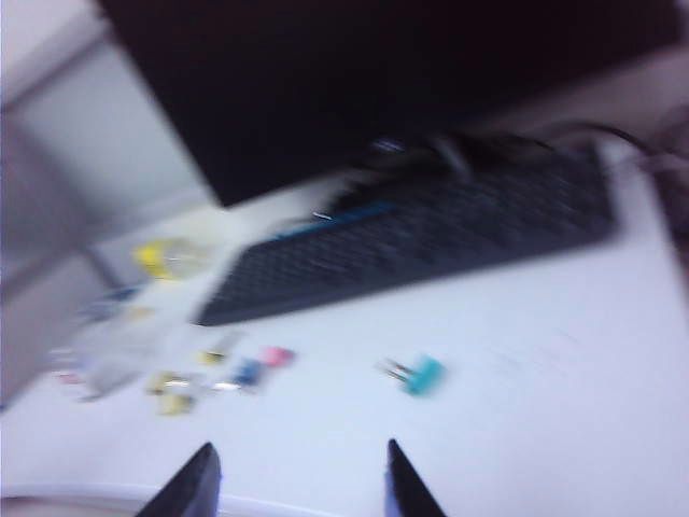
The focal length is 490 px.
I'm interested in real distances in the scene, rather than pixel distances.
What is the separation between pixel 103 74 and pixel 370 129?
1.597 ft

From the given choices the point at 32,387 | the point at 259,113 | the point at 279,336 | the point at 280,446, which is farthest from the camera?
the point at 32,387

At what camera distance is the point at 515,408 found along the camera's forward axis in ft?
0.892

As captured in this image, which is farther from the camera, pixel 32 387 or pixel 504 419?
pixel 32 387

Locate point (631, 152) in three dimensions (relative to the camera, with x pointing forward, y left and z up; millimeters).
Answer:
(463, -264, 98)

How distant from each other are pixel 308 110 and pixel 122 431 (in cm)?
36.7

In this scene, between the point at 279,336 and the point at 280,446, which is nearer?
the point at 280,446

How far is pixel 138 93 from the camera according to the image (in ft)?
2.476

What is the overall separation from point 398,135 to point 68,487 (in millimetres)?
442

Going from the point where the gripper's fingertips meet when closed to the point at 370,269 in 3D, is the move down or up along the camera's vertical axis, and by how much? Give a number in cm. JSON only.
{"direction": "up", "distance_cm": 2.5}

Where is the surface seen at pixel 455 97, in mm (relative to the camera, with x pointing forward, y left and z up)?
(471, -101, 153)

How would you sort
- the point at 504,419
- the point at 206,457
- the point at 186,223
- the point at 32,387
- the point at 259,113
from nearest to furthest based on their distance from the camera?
the point at 206,457 → the point at 504,419 → the point at 259,113 → the point at 32,387 → the point at 186,223

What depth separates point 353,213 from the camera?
0.567m

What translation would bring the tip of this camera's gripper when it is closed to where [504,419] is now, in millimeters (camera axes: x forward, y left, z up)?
(174, -93, -52)

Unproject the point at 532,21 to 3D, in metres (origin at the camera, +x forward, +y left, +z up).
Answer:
(0.413, -0.152, 0.198)

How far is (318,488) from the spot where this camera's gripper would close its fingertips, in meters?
0.214

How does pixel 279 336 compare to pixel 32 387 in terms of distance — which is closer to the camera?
pixel 279 336

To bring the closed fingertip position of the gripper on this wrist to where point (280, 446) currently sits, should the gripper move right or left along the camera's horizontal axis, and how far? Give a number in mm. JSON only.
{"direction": "left", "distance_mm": 39}

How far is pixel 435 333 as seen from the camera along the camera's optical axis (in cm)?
36.2

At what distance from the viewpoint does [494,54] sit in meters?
0.438

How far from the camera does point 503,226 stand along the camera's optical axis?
40.6 centimetres

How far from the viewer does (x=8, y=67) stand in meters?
0.799

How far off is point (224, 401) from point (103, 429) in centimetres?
14.0

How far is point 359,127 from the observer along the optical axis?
20.72 inches

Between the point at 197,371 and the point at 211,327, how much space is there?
0.274 feet

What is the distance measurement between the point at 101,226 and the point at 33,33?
347 mm

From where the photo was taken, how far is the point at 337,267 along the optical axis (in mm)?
485
